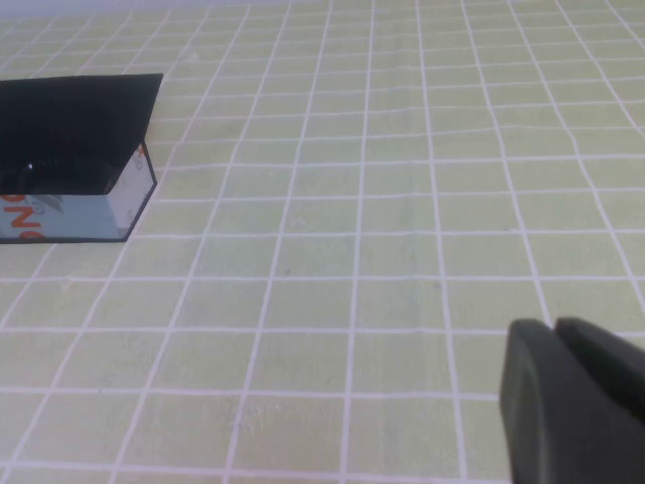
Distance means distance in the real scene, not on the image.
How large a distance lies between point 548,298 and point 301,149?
0.214 metres

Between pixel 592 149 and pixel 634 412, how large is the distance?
1.276 feet

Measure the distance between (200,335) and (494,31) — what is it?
18.02 inches

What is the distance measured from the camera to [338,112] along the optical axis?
0.497 m

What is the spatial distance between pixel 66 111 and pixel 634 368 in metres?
0.404

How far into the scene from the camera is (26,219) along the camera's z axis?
1.244 ft

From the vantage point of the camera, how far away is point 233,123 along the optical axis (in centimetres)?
49.5

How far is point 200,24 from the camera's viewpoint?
0.678 metres

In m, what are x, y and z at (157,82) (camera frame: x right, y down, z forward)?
(-0.109, -0.116, 0.425)

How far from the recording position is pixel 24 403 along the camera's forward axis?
29.1 cm

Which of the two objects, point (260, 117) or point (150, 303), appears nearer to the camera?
point (150, 303)

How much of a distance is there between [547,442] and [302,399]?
0.214 meters

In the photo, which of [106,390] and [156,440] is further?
[106,390]

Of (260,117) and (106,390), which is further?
(260,117)

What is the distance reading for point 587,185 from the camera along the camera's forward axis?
398mm

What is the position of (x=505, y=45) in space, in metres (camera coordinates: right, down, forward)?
(0.181, -0.192, 0.579)

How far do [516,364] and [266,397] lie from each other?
0.189 m

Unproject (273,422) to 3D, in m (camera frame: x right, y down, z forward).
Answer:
(-0.018, 0.078, 0.272)

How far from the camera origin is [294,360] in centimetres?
29.9

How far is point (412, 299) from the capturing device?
326 mm

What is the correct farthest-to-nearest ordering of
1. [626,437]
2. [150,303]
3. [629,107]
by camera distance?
[629,107] → [150,303] → [626,437]

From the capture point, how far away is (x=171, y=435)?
0.271 meters

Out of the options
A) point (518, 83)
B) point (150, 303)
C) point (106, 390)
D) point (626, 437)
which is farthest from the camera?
point (518, 83)
